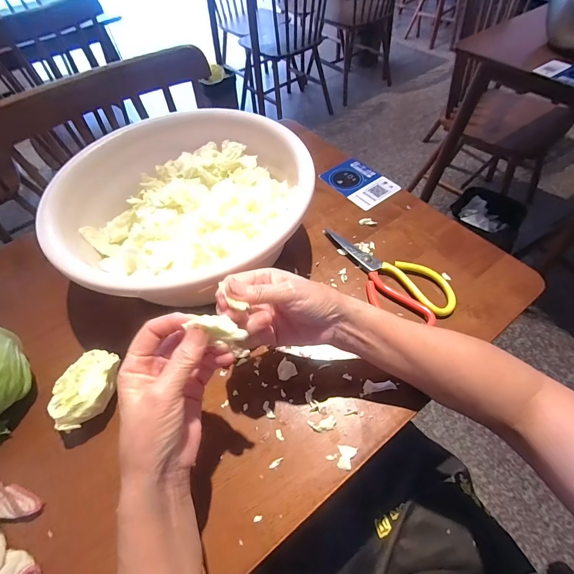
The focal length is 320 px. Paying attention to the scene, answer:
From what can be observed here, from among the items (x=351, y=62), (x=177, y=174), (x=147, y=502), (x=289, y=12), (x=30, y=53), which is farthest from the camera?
(x=351, y=62)

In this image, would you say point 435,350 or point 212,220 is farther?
point 212,220

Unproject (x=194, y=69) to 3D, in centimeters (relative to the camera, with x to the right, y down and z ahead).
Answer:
(-20.1, -47.1, 68.6)

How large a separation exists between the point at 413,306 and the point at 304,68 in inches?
103.39

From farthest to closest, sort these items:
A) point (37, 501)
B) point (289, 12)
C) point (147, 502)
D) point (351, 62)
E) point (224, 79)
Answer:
1. point (351, 62)
2. point (224, 79)
3. point (289, 12)
4. point (37, 501)
5. point (147, 502)

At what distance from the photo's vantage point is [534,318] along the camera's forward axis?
4.136 ft

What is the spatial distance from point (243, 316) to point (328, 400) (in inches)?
6.15

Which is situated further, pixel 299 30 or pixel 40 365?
pixel 299 30

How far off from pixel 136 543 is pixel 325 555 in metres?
0.412

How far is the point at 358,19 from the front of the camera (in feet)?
6.694

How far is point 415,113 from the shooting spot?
6.789ft

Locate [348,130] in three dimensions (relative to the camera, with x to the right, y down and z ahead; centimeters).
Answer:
(39.2, -99.7, 201.3)

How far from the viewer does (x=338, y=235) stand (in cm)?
48.8

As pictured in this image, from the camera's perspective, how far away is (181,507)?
0.237 m

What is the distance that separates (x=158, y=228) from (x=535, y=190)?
203.9cm

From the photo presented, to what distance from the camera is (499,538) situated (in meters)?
0.457

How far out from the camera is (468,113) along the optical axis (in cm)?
107.7

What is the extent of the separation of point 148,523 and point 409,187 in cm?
185.0

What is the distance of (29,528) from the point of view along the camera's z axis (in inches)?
12.24

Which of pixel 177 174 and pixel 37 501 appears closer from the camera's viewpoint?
pixel 37 501

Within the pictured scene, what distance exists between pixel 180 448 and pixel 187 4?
8.852 ft

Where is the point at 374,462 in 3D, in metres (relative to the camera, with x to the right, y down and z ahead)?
(0.149, 0.301, 0.542)

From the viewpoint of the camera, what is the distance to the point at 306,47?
1.853 m
